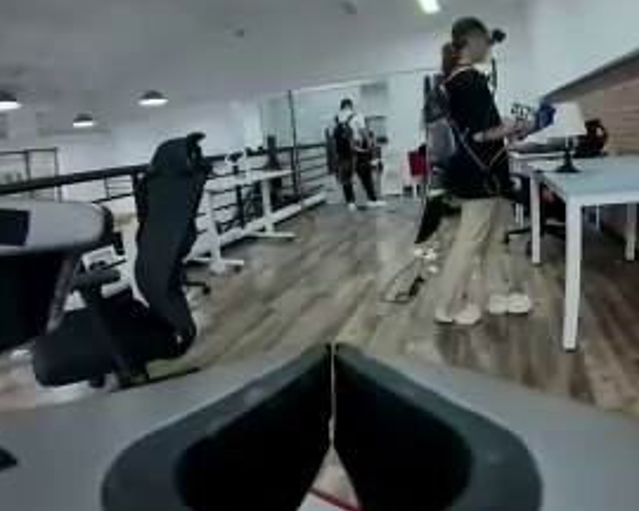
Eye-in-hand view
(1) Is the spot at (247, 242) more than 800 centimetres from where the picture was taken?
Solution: No
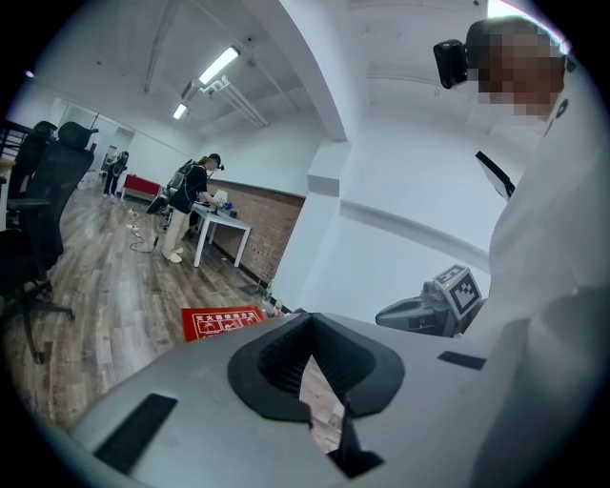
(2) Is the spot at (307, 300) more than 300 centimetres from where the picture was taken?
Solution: No
